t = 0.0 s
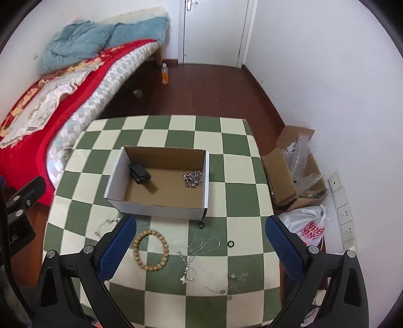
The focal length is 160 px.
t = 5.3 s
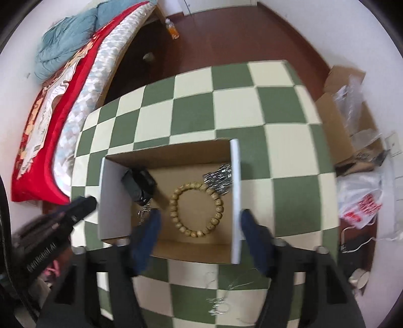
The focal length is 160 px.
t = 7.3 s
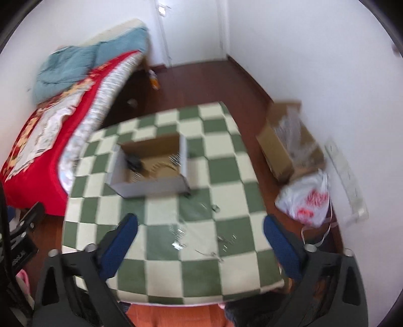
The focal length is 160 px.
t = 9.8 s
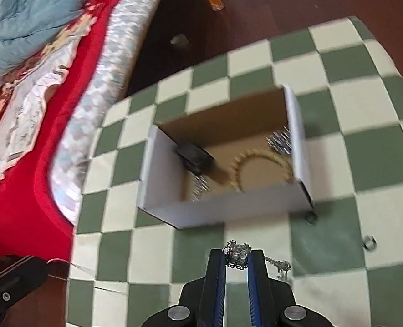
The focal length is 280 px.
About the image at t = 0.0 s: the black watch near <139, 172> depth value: 0.289 m
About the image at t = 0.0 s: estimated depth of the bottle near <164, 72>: 1.369 m
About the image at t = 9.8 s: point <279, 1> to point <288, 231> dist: 1.460 m
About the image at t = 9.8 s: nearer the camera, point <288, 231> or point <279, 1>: Point <288, 231>
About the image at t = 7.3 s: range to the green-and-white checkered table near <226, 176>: 0.369 m
